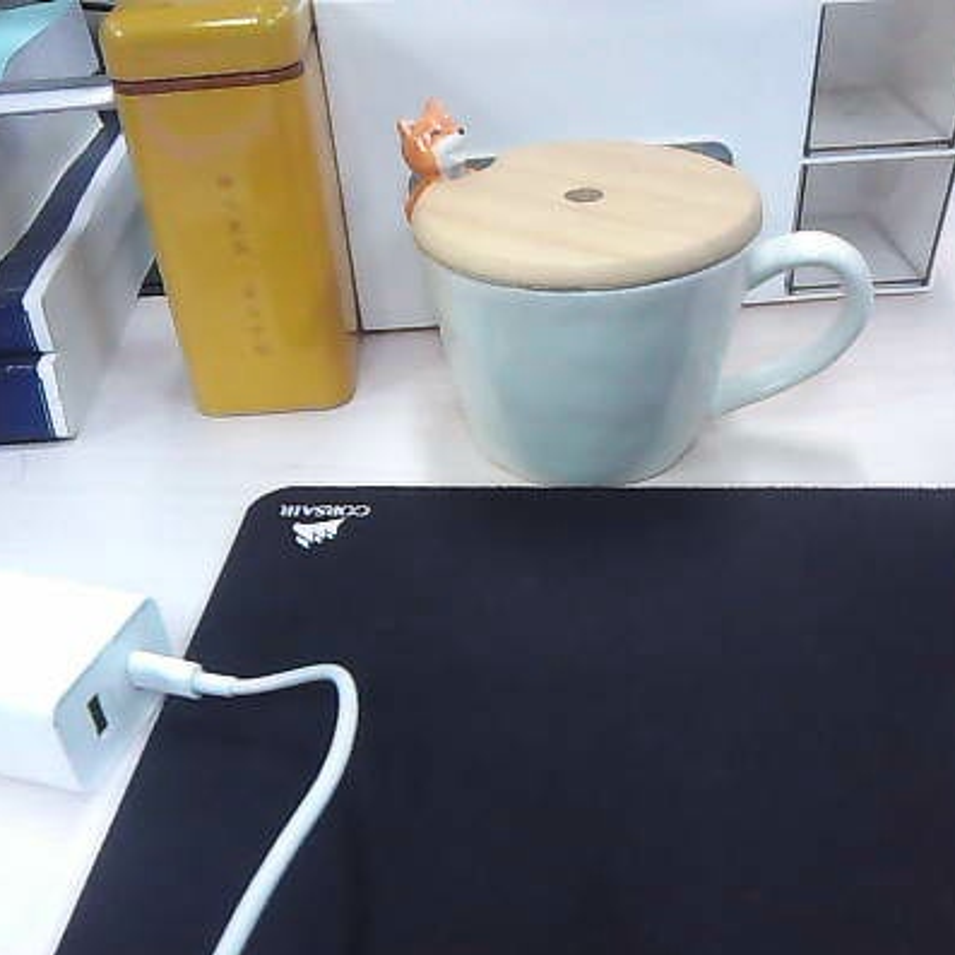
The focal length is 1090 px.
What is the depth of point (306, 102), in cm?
35.1
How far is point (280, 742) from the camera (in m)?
0.273
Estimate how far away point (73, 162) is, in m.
0.495
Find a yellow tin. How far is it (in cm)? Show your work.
Pixel: (232, 208)
Edge pixels: (148, 215), (332, 190)
Size in the image = sqrt((332 - 148)^2 + (215 - 190)^2) = 186 px
Real size: about 6.1 cm
Distance = focal length * real size / size in the image = 1090 * 6.1 / 186 = 35.7 cm
